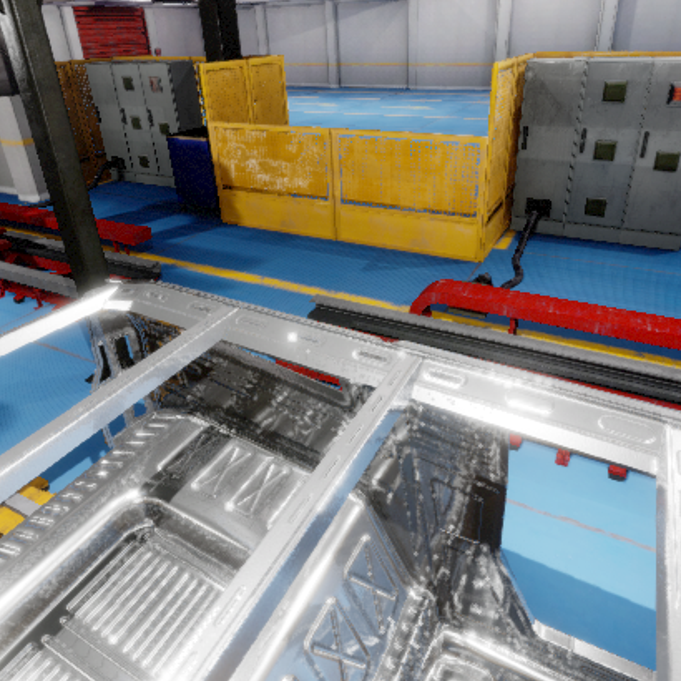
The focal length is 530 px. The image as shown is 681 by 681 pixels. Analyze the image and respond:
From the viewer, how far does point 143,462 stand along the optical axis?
7.09 feet

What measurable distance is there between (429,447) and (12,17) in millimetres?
3559

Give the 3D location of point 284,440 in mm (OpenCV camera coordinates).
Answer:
(-217, 387, 2199)

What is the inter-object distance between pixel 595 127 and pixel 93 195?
27.7ft

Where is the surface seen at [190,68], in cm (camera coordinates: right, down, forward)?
(-266, -484, 903)

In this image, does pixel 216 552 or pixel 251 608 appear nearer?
pixel 251 608

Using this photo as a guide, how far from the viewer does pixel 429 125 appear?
48.2ft

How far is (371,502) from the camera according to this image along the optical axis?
212 centimetres

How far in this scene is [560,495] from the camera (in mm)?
3353

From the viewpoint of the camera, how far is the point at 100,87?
9.55m

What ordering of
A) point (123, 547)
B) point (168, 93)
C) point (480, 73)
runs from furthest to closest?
point (480, 73)
point (168, 93)
point (123, 547)

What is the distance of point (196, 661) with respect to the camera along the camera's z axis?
0.81 meters

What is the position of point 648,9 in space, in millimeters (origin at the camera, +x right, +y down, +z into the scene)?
(11230, -12073, 17669)

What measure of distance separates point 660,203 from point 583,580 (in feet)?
16.8

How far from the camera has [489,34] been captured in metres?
20.5

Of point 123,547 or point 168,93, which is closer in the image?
point 123,547

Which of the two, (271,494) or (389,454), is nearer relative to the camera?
(389,454)

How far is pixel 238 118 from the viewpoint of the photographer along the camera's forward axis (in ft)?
25.6

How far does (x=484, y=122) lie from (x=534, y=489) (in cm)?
1393

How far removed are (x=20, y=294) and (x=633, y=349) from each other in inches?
249

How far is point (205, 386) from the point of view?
2.28 metres

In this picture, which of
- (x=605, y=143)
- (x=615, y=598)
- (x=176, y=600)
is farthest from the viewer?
(x=605, y=143)

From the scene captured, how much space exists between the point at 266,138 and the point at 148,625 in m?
6.31
